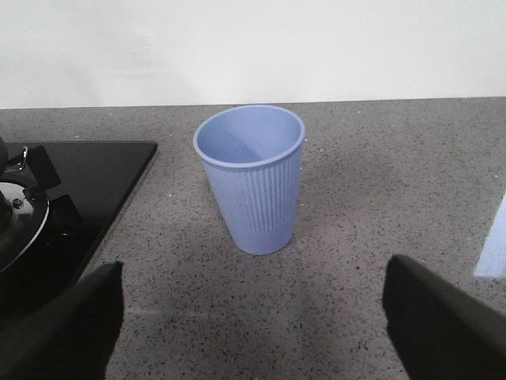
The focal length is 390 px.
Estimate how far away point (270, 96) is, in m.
0.54
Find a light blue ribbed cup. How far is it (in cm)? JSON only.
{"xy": [248, 146], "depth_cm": 32.5}
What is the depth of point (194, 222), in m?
0.38
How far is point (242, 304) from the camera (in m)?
0.30
